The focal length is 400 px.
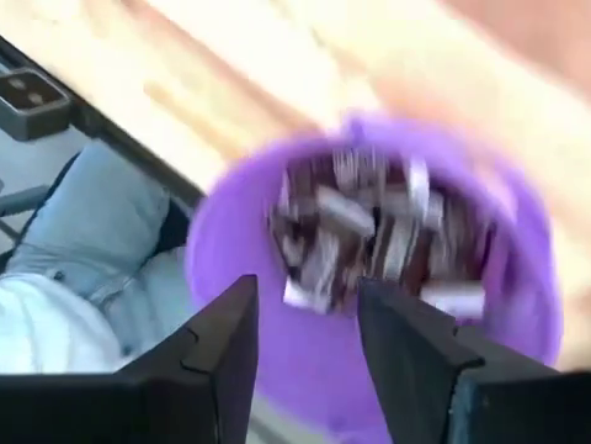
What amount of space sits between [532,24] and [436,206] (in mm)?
99

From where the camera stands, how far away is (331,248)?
0.212 m

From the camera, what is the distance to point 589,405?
38mm

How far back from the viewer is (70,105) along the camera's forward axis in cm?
29.5

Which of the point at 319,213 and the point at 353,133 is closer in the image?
the point at 353,133

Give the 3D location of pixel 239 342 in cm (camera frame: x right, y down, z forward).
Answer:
(-1.1, 2.3, 7.5)

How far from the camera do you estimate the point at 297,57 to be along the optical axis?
0.782 feet

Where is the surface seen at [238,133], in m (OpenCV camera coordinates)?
(-0.040, -0.061, 0.275)

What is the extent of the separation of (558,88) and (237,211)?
170 mm

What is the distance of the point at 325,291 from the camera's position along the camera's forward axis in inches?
8.93

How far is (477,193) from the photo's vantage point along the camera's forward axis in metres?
0.125

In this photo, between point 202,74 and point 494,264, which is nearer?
point 494,264

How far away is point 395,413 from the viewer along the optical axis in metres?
0.082

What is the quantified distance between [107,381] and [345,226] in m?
0.176

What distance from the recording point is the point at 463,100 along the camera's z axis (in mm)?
219

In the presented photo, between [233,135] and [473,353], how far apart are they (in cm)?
23.8

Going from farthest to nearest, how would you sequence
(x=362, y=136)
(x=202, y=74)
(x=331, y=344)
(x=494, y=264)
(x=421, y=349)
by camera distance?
(x=202, y=74)
(x=331, y=344)
(x=494, y=264)
(x=362, y=136)
(x=421, y=349)

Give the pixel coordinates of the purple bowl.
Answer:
(515, 260)
